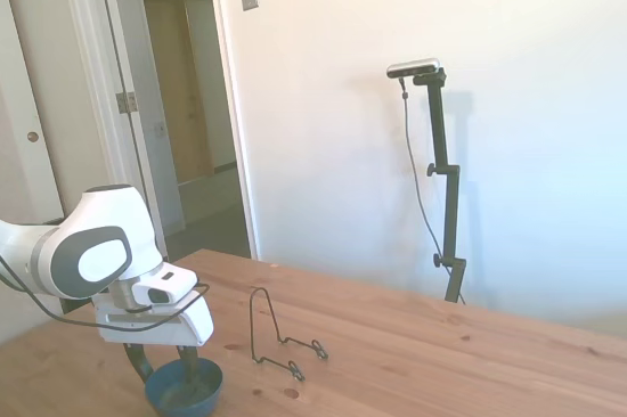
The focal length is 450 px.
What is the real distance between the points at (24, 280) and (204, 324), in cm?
24.8
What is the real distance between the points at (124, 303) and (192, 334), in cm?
10.7
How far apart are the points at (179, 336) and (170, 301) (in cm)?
7.0
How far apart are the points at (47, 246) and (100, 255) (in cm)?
6.4
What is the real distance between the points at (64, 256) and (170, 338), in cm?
21.6
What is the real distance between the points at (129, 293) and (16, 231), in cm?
17.3
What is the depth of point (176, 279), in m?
0.656
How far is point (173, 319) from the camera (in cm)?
66.4
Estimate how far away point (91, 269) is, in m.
0.563
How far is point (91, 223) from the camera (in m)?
0.587
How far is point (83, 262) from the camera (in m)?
0.555
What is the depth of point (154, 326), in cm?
68.0
